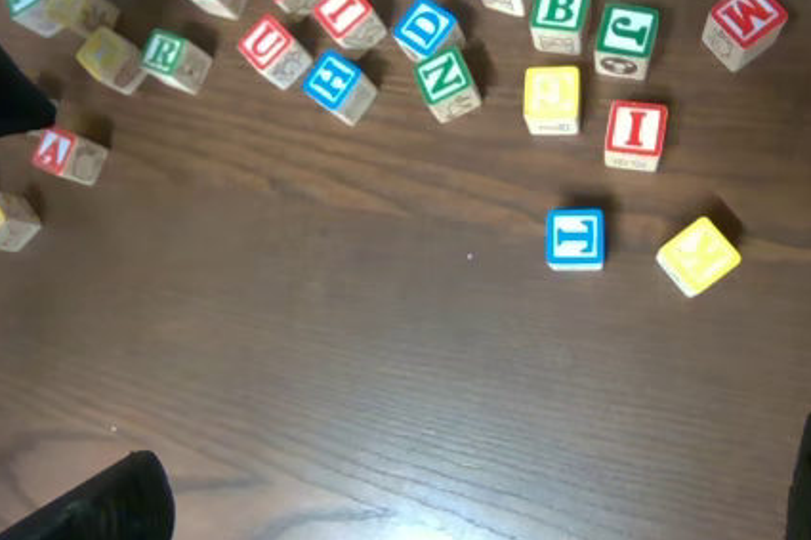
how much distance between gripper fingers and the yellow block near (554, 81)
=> ~292 millimeters
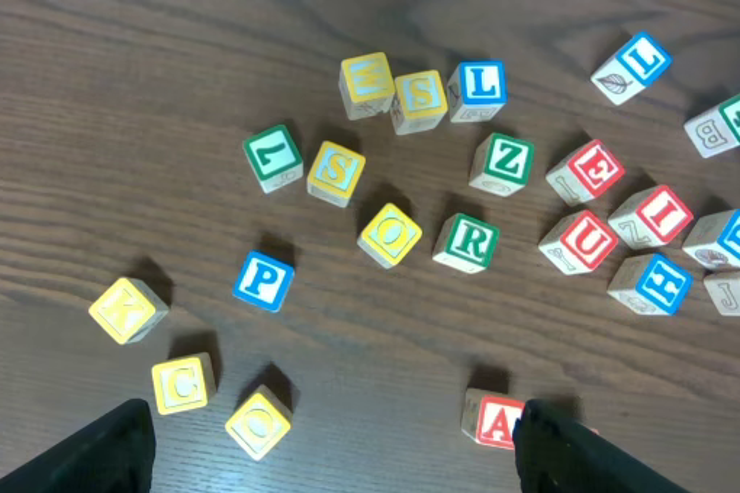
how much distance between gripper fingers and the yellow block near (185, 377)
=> ~211 millimeters
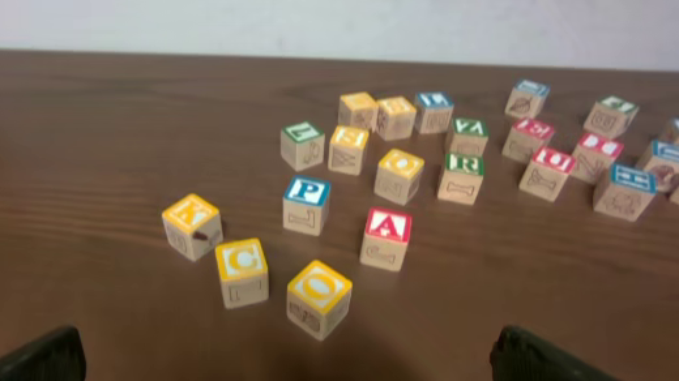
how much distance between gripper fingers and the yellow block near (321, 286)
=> ~162 millimeters
